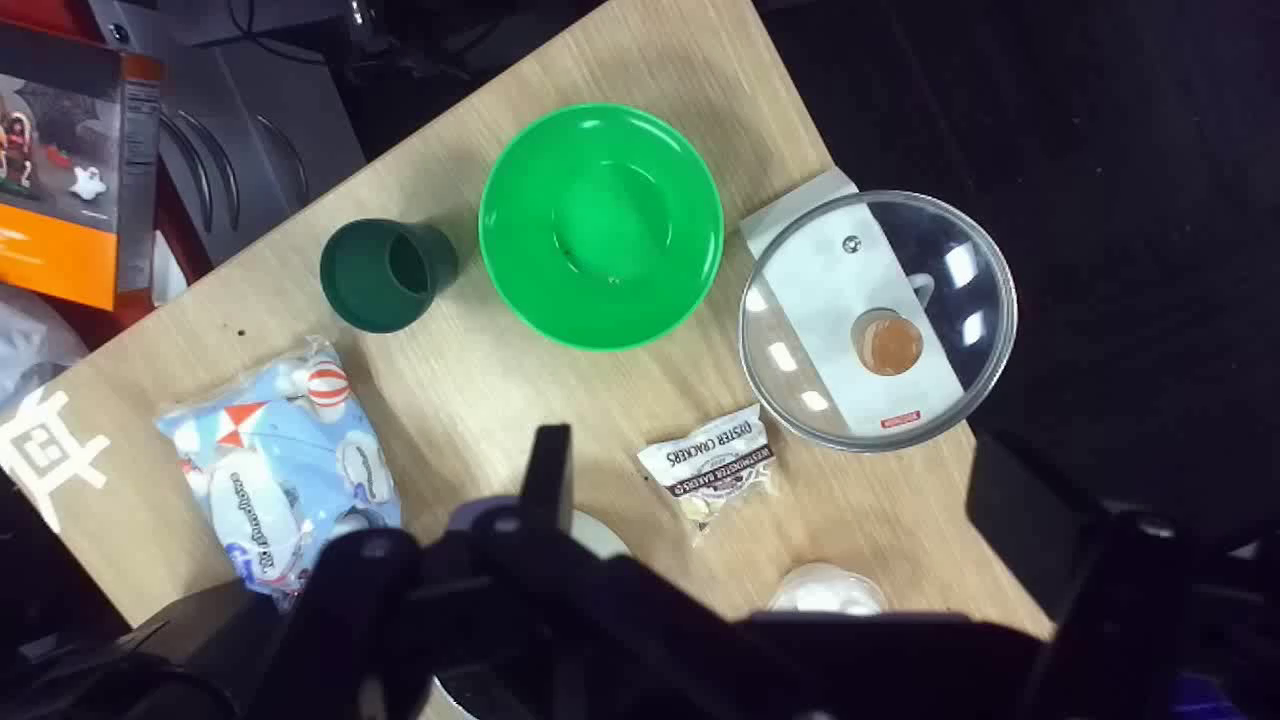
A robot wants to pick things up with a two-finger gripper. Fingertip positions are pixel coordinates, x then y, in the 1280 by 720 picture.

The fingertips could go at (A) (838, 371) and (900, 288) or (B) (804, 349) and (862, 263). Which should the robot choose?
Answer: A

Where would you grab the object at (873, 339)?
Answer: [[846, 372], [921, 308]]

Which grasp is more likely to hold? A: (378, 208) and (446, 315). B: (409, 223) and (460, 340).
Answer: A

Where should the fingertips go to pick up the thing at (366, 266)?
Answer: [[386, 202], [438, 320]]

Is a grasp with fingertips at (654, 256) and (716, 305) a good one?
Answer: Yes

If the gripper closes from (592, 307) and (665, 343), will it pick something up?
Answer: No

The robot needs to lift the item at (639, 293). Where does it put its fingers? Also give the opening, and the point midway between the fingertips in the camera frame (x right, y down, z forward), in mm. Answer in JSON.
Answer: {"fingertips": [[555, 356], [593, 275]], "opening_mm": 65, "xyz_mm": [-47, -33, 515]}

